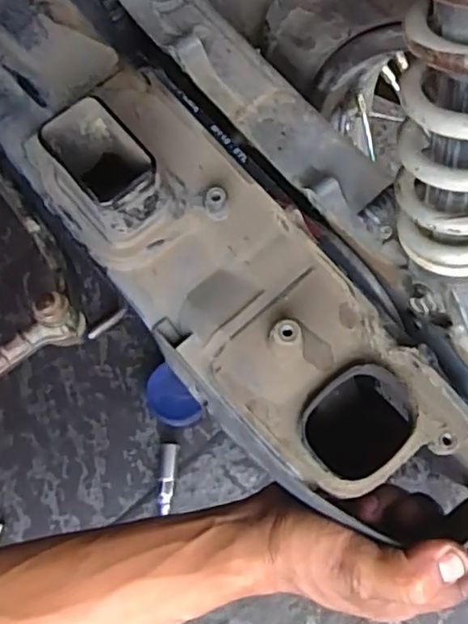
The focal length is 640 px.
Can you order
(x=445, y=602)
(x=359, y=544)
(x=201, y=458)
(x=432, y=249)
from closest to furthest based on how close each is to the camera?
(x=432, y=249), (x=359, y=544), (x=445, y=602), (x=201, y=458)

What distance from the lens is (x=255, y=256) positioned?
34.3 centimetres

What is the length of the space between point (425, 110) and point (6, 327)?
1.928 ft

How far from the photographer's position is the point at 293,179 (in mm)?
350

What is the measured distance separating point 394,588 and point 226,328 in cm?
15.2

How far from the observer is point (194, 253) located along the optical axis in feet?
1.192

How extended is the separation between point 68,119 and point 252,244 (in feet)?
0.361

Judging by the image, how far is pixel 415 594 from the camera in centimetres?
29.6

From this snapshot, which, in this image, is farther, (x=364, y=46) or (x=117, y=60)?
(x=117, y=60)

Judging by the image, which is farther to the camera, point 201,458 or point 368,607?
point 201,458

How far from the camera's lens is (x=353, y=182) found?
13.70 inches

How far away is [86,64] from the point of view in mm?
379

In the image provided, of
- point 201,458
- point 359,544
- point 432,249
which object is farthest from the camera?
point 201,458

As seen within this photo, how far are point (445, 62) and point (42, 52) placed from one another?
27.5 centimetres

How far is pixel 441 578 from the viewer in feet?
0.978

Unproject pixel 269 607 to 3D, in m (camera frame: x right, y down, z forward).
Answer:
(0.034, 0.270, 0.580)

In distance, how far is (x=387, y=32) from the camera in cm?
32.3

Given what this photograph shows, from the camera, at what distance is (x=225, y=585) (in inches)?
13.60

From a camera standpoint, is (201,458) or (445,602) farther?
(201,458)

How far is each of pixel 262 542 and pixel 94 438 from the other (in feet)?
1.118

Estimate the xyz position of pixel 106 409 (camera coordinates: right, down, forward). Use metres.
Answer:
(-0.126, 0.099, 0.661)

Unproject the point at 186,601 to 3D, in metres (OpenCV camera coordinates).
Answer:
(-0.024, 0.157, 0.347)

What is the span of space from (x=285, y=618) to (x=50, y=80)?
482mm
